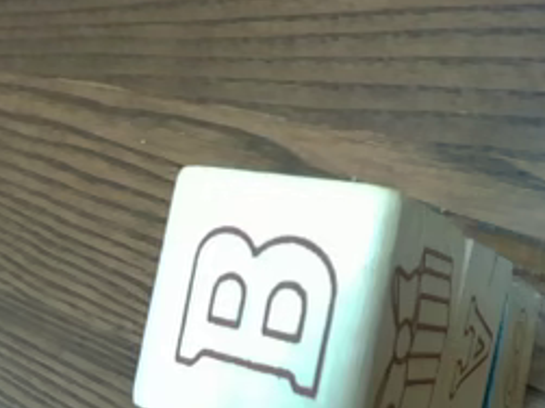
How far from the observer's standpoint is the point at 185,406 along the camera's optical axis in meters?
0.079

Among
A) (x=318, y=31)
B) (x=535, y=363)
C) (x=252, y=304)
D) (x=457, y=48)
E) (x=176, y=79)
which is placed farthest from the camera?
(x=176, y=79)

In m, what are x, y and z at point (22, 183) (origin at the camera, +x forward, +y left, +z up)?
(0.238, 0.085, 0.007)

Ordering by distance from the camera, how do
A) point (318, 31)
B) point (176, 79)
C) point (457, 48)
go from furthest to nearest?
point (176, 79)
point (318, 31)
point (457, 48)

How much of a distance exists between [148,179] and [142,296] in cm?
3.5

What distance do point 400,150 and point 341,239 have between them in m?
0.101

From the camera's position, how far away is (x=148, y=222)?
20.7 centimetres

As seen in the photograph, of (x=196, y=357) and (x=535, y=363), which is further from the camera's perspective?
(x=535, y=363)

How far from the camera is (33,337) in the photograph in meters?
0.221

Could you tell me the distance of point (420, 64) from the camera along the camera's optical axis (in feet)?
0.571

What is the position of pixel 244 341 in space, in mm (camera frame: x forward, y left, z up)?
(77, 3, -15)

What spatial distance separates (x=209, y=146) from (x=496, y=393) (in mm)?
108

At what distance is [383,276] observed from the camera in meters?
0.074

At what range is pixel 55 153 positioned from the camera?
233 millimetres

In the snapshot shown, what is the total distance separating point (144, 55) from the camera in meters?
0.221

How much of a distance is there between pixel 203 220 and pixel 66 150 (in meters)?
0.159

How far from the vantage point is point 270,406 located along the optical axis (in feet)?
0.244

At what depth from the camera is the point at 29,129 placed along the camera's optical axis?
0.241m

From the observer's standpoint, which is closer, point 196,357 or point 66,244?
point 196,357

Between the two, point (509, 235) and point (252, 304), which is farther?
point (509, 235)

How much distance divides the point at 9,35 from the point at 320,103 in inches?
5.26

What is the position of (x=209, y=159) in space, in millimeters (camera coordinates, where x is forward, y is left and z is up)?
(200, 18, 12)
